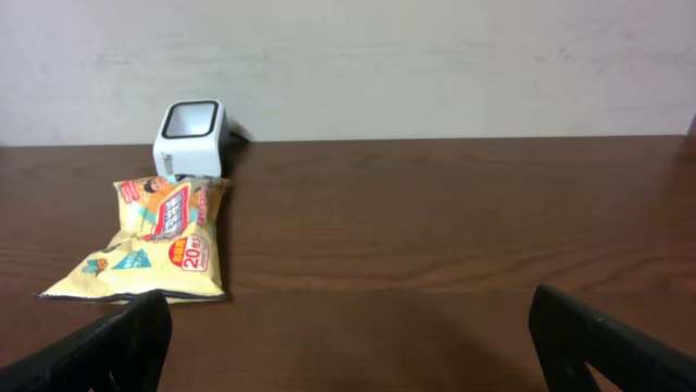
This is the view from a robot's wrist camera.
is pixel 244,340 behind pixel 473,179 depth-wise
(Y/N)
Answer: N
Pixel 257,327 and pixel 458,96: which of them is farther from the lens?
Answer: Pixel 458,96
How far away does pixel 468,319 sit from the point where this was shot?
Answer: 28.3 centimeters
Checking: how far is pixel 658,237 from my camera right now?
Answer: 36.1 centimeters
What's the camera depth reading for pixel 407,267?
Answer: 33.9 centimeters
